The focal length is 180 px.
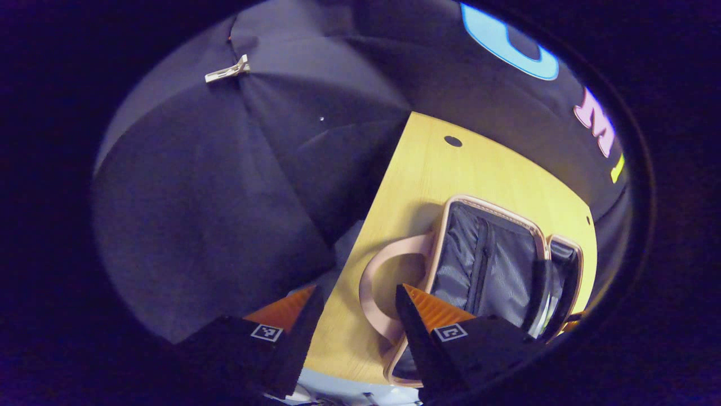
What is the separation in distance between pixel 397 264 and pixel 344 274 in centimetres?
7.4

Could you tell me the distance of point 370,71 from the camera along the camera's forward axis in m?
0.362

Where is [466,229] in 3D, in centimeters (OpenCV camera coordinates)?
(14.6, 3.7, 21.4)

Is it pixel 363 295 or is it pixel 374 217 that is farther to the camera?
pixel 374 217

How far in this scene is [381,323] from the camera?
0.156 meters

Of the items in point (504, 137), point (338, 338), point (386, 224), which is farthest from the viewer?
point (504, 137)

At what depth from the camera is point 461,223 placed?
8.54 inches

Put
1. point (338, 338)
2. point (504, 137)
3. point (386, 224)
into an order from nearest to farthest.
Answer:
point (338, 338)
point (386, 224)
point (504, 137)

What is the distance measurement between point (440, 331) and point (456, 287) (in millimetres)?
144

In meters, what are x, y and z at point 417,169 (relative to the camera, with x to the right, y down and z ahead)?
(0.118, -0.084, 0.347)

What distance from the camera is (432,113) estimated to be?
0.487 meters

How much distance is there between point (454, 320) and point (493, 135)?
623 mm

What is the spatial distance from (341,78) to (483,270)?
545mm

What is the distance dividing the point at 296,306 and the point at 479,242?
0.789 ft

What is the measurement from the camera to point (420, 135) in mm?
422

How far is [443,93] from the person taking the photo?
0.385 metres

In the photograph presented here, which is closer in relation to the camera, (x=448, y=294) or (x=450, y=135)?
(x=448, y=294)

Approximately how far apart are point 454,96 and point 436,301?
559mm

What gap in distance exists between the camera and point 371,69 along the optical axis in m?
0.355

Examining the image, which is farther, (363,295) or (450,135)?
(450,135)

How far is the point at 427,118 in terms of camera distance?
0.488 meters

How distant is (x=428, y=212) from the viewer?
0.954 feet

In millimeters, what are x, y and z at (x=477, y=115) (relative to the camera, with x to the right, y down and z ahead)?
(360, -312, 396)
